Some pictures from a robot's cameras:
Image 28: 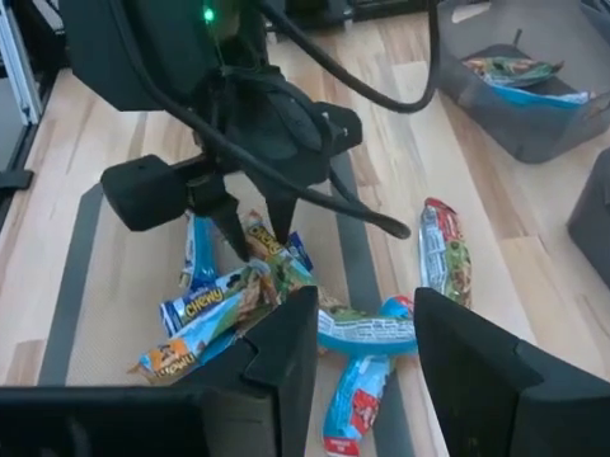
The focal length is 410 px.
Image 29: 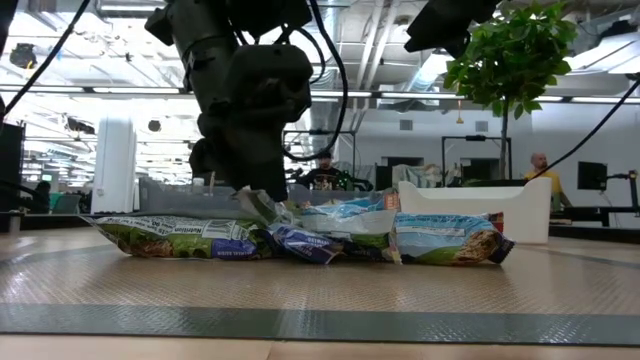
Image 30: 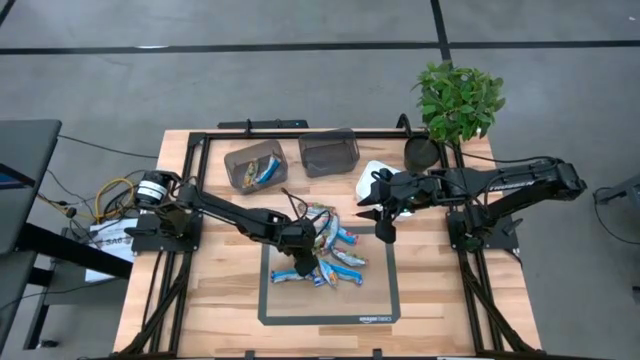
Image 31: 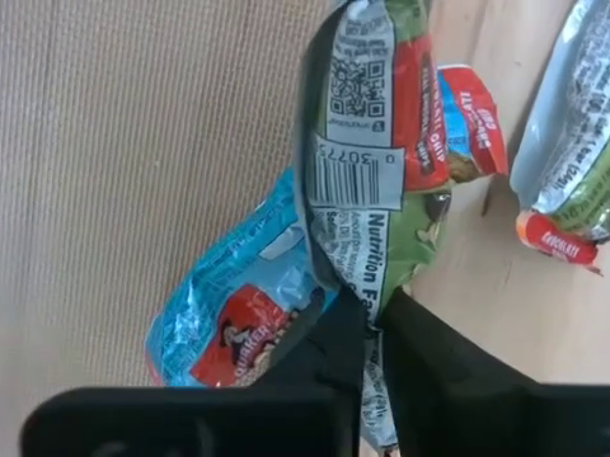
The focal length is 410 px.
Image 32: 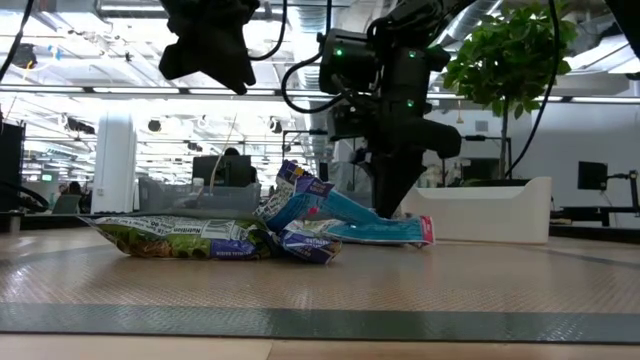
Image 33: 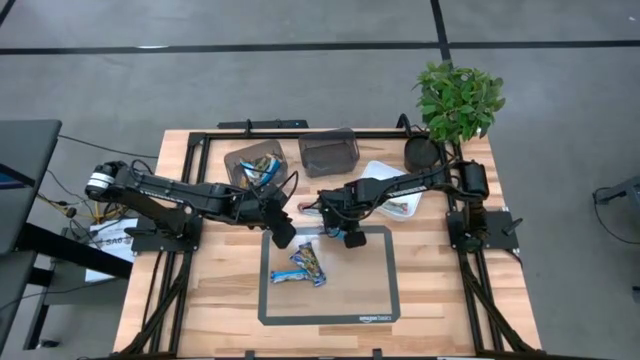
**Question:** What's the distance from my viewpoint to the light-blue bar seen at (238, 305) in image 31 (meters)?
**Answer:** 0.113 metres

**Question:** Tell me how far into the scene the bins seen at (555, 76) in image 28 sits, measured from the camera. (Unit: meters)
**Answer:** 0.465 metres

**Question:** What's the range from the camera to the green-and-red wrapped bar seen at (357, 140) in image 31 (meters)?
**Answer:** 0.083 metres

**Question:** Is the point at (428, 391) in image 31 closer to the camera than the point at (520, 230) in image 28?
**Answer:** yes

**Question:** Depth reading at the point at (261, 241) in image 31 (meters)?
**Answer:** 0.112 metres

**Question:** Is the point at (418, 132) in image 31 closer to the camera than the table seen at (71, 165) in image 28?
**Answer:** yes

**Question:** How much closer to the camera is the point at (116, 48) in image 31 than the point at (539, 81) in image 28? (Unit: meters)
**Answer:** 0.330 metres

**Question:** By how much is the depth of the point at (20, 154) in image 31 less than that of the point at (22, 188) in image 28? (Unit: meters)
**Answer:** 0.349 metres

